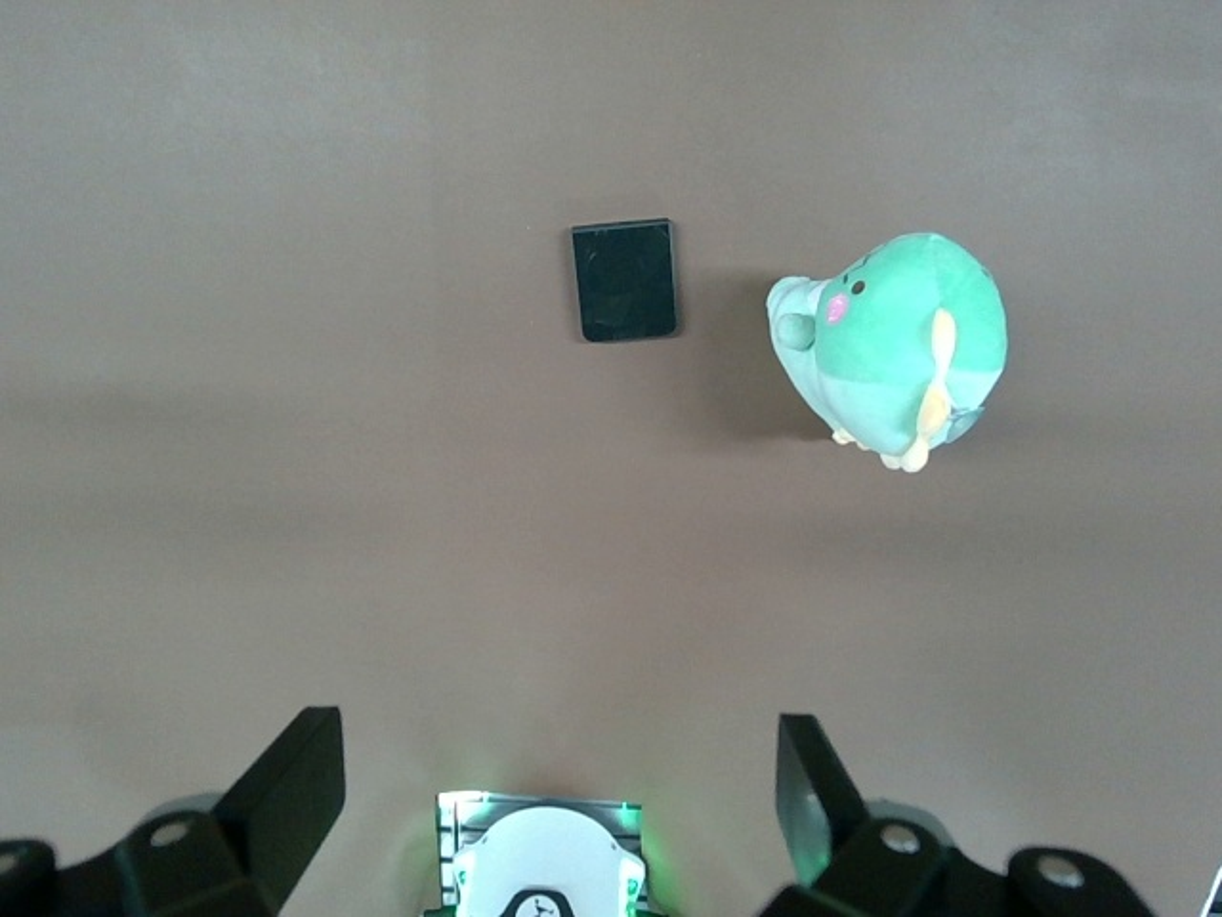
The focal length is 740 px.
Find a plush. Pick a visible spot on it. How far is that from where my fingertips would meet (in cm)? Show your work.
Where the fingertips would meet: at (567, 730), depth ≈ 16.4 cm
Plush: at (892, 344), depth ≈ 38.3 cm
Forward = object depth - fingertip depth = 38.3 - 16.4 = 21.9 cm
Right of the fingertips ≈ 15.5 cm
Down from the fingertips ≈ -12.0 cm
Distance = √(forward² + right² + down²) = √(21.9² + 15.5² + (-12.0)²) = 29.4 cm
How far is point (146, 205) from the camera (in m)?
0.546
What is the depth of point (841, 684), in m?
0.660
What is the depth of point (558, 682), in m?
0.665
